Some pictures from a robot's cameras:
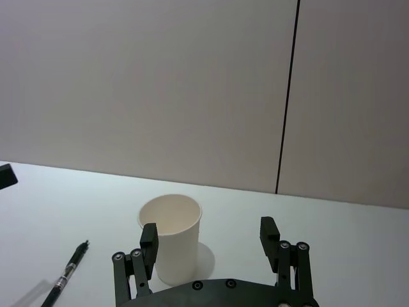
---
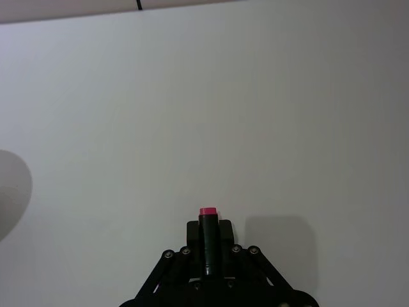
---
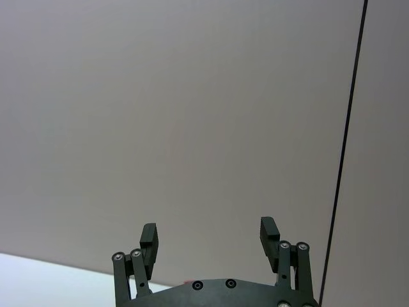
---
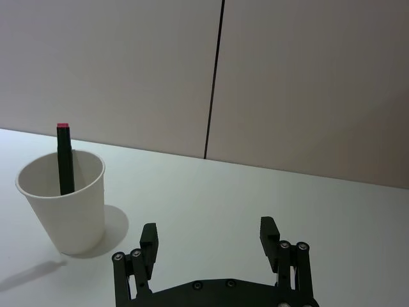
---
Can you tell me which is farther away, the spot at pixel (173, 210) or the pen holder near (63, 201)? the spot at pixel (173, 210)
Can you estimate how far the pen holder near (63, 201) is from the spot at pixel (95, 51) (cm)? 29.0cm
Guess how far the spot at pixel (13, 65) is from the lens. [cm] 46.5cm
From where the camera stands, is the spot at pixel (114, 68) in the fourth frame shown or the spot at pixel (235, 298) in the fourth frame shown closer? the spot at pixel (235, 298) in the fourth frame shown
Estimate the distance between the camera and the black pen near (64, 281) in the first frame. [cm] 38.2cm
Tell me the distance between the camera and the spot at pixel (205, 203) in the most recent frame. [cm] 42.7cm
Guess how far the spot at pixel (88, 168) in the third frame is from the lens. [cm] 42.2cm
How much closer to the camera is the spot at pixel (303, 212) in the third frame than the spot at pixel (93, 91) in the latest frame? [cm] 12.1cm
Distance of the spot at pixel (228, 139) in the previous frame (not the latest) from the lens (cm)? 36.4cm
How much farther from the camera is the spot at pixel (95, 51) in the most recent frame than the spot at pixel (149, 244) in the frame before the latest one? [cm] 28.1cm
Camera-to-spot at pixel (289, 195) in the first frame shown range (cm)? 55.9cm
